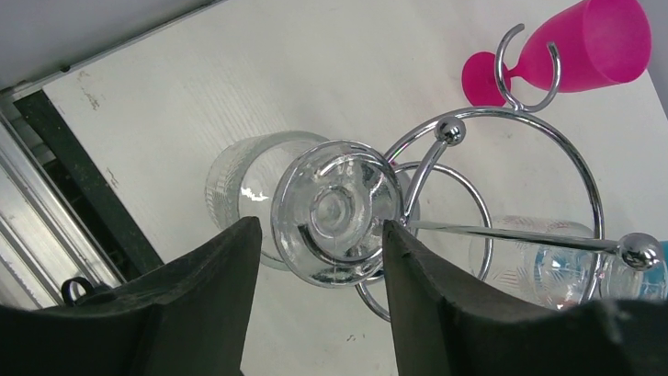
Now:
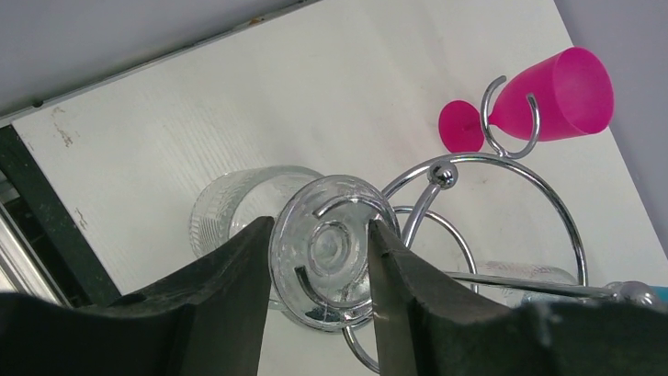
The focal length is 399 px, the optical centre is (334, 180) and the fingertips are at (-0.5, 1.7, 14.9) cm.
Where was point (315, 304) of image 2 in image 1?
[322, 262]
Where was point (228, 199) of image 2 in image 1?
[235, 168]
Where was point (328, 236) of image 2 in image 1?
[330, 200]
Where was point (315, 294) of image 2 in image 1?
[321, 251]
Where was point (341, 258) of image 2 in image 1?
[345, 220]
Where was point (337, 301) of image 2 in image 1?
[346, 257]
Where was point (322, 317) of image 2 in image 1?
[331, 276]
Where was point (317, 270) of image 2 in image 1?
[321, 233]
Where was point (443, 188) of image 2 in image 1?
[450, 144]
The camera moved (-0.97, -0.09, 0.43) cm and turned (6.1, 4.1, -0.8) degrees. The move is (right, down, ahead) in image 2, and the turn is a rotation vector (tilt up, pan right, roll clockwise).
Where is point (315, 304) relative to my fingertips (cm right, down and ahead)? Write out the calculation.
Match in image 1: (322, 262)
Lens distortion: small
Corrected for the turn = (322, 262) rotated by (-6.1, -4.1, 0.8) degrees = (291, 308)
Parallax in x = 291 - 315 = -24 px
Pixels from centre = 291 - 334 = -43 px
Depth = (focal length × move right - pixels from centre × move ahead) / parallax = (399 × (-0.97) - (-43) × 0.43) / (-24) = (-387.03 - (-18.49)) / (-24) = -368.54 / (-24) = 15.4 cm
Right of the camera = (x - centre x) × depth / focal length = (315 - 334) × 15.4 / 399 = -0.7 cm
Down from the camera = (y - centre y) × depth / focal length = (304 - 180) × 15.4 / 399 = 4.8 cm
Offset = (right, down, depth) - fingertips = (-0.7, 4.8, 15.4) - (-0.5, 1.7, 14.9) = (-0.2, 3.1, 0.5) cm
Between the fingers? no
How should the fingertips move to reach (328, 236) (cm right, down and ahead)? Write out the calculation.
Match in image 1: (330, 200)
Lens distortion: small
Corrected for the turn = (330, 200) rotated by (-6.1, -4.1, 0.8) degrees = (301, 243)
Parallax in x = 301 - 328 = -27 px
Pixels from centre = 301 - 334 = -33 px
Depth = (focal length × move right - pixels from centre × move ahead) / parallax = (399 × (-0.97) - (-33) × 0.43) / (-27) = (-387.03 - (-14.19)) / (-27) = -372.84 / (-27) = 13.8 cm
Right of the camera = (x - centre x) × depth / focal length = (328 - 334) × 13.8 / 399 = -0.2 cm
Down from the camera = (y - centre y) × depth / focal length = (236 - 180) × 13.8 / 399 = 1.9 cm
Offset = (right, down, depth) - fingertips = (-0.2, 1.9, 13.8) - (-0.5, 1.7, 14.9) = (0.3, 0.2, -1.1) cm
Between the fingers? yes
